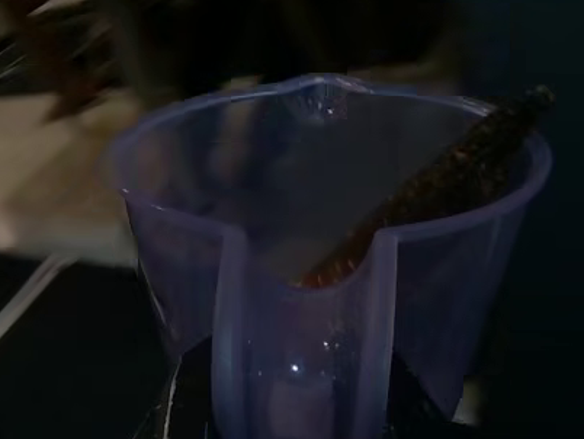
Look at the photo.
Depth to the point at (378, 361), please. 7.8cm
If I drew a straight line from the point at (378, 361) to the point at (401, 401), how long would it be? 0.6cm
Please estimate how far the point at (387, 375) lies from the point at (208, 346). 2.4cm
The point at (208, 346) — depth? 7.9cm
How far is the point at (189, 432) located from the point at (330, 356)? 2.5cm
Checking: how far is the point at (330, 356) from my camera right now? 8.4cm
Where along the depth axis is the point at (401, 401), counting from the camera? 7.5cm
